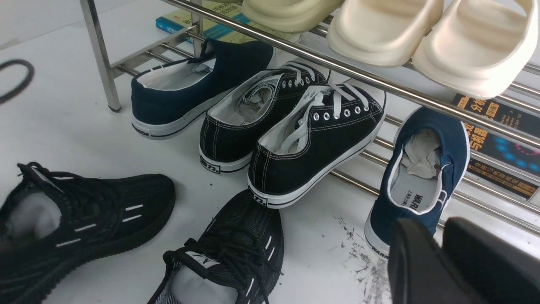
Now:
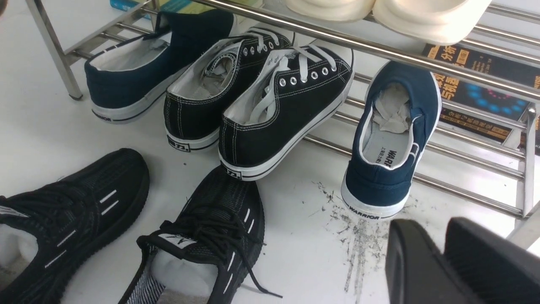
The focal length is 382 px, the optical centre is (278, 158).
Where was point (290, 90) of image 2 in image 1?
[322, 125]
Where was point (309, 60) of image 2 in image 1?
[343, 98]
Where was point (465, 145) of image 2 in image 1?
[490, 198]
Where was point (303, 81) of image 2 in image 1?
[336, 117]
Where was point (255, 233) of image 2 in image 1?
[274, 261]
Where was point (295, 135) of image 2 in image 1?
[322, 169]
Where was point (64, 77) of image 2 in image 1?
[107, 88]
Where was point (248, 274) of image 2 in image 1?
[263, 302]
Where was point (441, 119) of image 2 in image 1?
[468, 169]
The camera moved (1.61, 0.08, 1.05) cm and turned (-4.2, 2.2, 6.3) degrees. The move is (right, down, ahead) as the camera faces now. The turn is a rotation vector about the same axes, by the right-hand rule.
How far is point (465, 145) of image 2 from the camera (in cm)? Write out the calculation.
Match in image 1: (490, 198)
Lens distortion: small
Corrected for the turn = (490, 198) rotated by (4.2, -2.2, -6.3) degrees = (472, 147)
Parallax in x = 472 - 465 = 7 px, too small to triangulate
Estimated depth ≈ 59.1 cm
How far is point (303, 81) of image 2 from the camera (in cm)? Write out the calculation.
Match in image 1: (336, 117)
Lens distortion: small
Corrected for the turn = (336, 117) rotated by (4.2, -2.2, -6.3) degrees = (315, 83)
Parallax in x = 315 - 303 = 12 px
Pixels from centre = 315 - 278 = 37 px
Depth = (focal length · move right - pixels from centre · move ahead) / parallax = (382 · 1.61 - 37 · 1.05) / 12 = (615.02 - 38.85) / 12 = 576.17 / 12 = 48.0 cm
